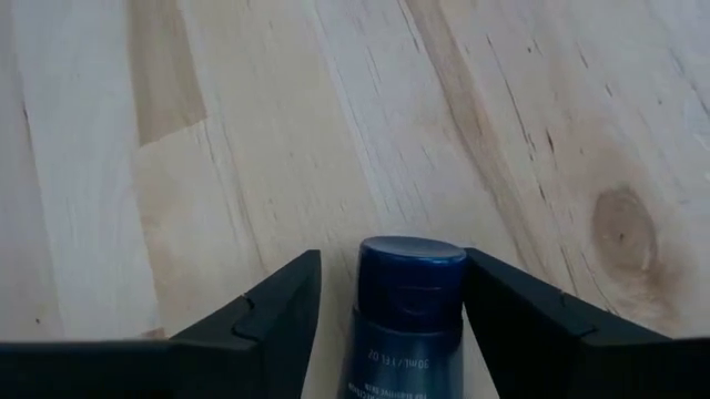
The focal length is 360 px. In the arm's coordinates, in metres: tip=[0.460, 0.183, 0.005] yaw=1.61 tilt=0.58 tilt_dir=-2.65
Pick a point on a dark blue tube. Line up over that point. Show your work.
Dark blue tube: at (405, 305)
Spot straight below the gripper: (397, 260)
Error right in the image ≈ 0.006 m
Error up in the image ≈ -0.010 m
Image right, in the arm's axes = (cos(yaw), sin(yaw)) = (cos(1.61), sin(1.61)) = (-0.039, 0.999)
Image up, in the arm's axes = (-sin(yaw), cos(yaw)) = (-0.999, -0.039)
Move = error right × image right + error up × image up = 0.006 × (-0.039, 0.999) + (-0.010) × (-0.999, -0.039) = (0.010, 0.006) m
New position = tip + move = (0.460, 0.183) + (0.010, 0.006) = (0.470, 0.189) m
Distance to move = √(0.010² + 0.006²) = 0.012 m
Lined up to begin with (within 0.02 m)? 0.012 < 0.02, so yes
